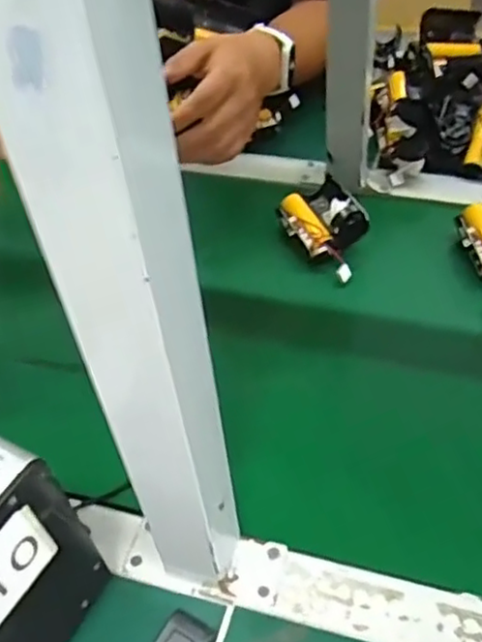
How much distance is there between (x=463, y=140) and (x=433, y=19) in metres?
0.196

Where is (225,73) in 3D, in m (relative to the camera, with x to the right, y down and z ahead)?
(-0.014, -0.219, 0.589)

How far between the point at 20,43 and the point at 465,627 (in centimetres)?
37.6

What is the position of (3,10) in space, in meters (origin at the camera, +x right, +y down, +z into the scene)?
(-0.058, -0.077, 0.167)

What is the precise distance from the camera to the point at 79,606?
39.2 centimetres

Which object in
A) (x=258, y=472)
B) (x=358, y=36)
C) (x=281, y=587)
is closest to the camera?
(x=281, y=587)

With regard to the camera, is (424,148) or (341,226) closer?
(341,226)

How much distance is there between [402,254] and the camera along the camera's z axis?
668 mm

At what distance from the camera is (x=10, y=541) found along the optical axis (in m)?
0.312

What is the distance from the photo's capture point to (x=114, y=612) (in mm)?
399

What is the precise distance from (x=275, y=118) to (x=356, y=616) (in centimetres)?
54.9

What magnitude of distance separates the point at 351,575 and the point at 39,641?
0.189 m

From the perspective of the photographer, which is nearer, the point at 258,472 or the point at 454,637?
the point at 454,637

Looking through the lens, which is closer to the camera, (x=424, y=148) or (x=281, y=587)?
(x=281, y=587)

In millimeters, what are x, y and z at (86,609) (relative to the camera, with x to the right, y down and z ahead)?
(-93, 174, 395)

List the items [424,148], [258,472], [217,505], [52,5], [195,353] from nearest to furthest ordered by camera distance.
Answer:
[52,5], [195,353], [217,505], [258,472], [424,148]

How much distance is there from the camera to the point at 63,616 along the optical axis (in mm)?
387

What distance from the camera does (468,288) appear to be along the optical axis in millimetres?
633

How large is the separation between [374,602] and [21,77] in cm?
34.8

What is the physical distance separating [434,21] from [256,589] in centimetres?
67.6

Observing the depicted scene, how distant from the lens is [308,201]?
2.127 ft

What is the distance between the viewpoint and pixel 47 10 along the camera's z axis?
164 millimetres

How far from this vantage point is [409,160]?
675mm
